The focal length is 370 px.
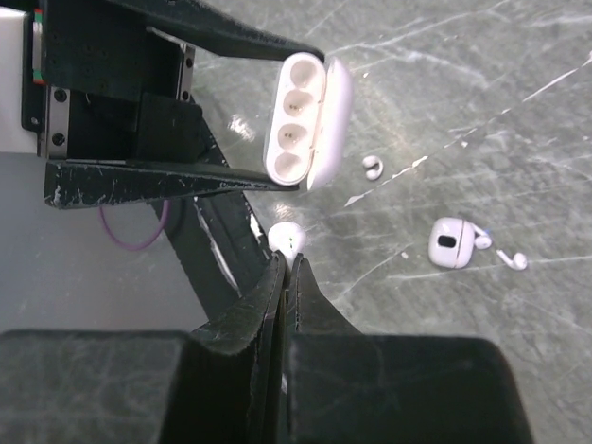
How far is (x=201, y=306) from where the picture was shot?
0.482 metres

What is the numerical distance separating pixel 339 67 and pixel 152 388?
0.177m

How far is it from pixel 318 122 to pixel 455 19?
1.129ft

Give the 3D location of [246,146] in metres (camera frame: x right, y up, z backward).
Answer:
(-0.064, 0.098, -0.481)

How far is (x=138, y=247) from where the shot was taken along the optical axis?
1.634 ft

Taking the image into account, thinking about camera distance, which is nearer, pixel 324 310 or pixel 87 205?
pixel 324 310

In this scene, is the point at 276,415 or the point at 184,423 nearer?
the point at 184,423

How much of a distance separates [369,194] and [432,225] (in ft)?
0.264

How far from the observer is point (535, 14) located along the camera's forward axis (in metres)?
0.403

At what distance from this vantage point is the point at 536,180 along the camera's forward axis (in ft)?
1.301

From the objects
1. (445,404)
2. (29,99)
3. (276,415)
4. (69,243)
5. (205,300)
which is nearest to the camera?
(445,404)

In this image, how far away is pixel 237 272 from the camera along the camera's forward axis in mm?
472

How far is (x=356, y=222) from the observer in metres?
0.442

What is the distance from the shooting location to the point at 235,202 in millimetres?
480

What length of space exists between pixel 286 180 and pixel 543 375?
14.81 inches

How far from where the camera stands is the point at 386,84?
0.440 meters

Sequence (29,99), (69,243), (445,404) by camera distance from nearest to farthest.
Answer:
(445,404), (29,99), (69,243)

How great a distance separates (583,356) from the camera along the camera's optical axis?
379mm

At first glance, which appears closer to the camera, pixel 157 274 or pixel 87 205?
pixel 87 205

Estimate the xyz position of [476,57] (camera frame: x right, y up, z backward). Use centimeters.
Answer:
(20.6, 18.8, -41.7)

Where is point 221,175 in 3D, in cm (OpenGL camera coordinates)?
(-4.0, 2.5, -20.0)

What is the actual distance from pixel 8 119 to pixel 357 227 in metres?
0.346

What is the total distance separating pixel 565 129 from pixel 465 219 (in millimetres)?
142
